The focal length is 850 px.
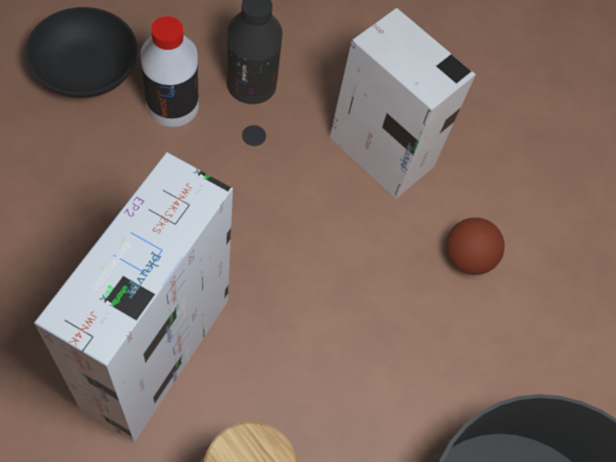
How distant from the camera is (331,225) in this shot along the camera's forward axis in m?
0.858

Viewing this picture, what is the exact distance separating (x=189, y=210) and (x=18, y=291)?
278 mm

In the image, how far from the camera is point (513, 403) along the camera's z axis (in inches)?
26.84

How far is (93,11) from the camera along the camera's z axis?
911mm

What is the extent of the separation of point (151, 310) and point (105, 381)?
0.201ft

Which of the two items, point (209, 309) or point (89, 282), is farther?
point (209, 309)

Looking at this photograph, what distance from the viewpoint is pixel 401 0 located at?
1.002 metres

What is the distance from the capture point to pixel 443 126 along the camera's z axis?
806 mm

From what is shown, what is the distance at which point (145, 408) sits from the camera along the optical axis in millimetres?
715

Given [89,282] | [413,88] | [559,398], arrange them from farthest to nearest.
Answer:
1. [413,88]
2. [559,398]
3. [89,282]

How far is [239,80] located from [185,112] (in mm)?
64

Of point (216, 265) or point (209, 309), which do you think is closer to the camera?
point (216, 265)

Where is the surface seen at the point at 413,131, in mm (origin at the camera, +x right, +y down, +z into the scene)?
(97, -92, 778)

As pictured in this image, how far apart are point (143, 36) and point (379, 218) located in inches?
13.19

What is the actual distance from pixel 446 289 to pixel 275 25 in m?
0.311

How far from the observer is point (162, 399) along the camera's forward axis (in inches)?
29.79

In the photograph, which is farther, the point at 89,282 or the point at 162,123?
the point at 162,123

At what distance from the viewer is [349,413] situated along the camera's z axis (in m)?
0.773

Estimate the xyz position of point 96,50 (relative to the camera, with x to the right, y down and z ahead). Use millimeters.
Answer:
(-230, -196, 921)

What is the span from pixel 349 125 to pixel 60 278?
32.1 cm

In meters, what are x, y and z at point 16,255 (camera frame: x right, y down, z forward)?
(-0.279, 0.023, 0.809)

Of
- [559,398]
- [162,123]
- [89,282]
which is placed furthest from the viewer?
[162,123]

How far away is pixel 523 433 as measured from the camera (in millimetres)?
768
